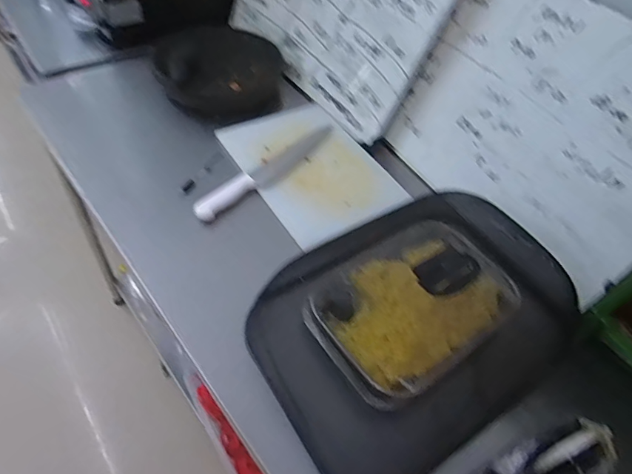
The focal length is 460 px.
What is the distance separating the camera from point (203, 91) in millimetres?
980

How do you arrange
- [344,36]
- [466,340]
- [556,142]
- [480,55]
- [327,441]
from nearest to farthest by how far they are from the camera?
[327,441] → [466,340] → [556,142] → [480,55] → [344,36]

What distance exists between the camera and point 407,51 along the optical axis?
34.97 inches

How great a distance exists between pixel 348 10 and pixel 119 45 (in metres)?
0.61

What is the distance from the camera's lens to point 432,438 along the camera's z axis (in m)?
0.63

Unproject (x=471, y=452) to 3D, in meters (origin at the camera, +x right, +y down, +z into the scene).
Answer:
(0.208, 0.288, 0.616)

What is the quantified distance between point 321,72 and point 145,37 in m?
0.49

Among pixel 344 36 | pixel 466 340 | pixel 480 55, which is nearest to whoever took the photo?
pixel 466 340

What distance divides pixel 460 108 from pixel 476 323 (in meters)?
0.42

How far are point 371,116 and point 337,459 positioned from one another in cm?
66.2

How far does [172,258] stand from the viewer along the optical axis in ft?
2.48

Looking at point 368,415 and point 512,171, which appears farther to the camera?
point 512,171

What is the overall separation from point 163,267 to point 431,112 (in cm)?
59.1

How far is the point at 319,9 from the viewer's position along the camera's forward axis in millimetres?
1023

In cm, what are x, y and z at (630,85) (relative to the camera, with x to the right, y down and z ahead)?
(45.9, -22.0, 67.0)

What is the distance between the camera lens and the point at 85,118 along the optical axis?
1100mm

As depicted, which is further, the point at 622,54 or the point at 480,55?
the point at 480,55

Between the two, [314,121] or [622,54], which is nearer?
[622,54]

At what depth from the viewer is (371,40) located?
3.091ft

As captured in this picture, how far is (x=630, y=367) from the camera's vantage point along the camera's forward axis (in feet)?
2.28

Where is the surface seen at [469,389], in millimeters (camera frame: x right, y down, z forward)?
(218, 217, 654)

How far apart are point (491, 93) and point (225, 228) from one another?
53.5 cm

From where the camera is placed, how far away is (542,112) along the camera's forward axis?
76.5 cm
